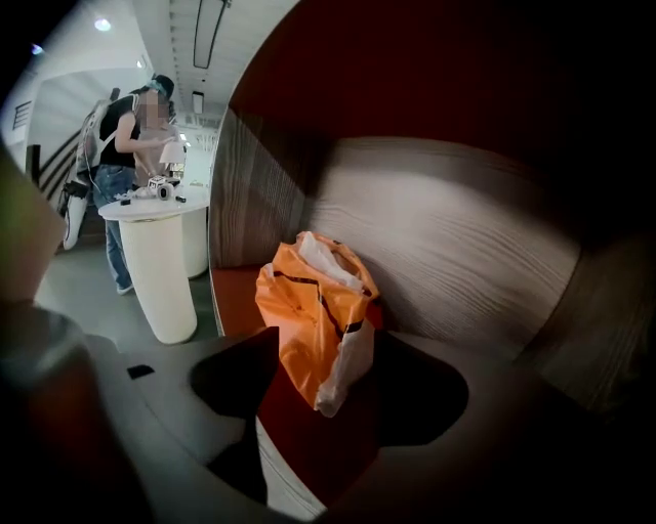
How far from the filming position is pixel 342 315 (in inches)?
3.58

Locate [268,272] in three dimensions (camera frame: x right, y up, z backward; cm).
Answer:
(-4.7, -1.3, -12.4)

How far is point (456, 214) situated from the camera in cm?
9.5

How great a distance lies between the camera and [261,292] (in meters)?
0.122

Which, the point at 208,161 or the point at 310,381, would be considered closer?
the point at 310,381

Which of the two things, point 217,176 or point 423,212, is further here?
point 217,176

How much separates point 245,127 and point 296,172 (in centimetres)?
9.0

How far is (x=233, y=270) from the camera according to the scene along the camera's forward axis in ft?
0.656

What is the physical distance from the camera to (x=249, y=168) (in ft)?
0.537

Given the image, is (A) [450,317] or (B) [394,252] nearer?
(A) [450,317]

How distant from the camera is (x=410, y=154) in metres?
0.114

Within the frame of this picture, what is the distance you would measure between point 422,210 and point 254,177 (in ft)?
0.626

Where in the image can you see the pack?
(318, 306)

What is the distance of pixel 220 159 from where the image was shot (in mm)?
139

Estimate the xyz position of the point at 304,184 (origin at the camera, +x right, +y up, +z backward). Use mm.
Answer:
(-29, 111, -221)

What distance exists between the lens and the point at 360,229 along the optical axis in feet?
0.536

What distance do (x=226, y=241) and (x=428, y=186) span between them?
236 mm

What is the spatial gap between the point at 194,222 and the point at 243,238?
1.272 metres
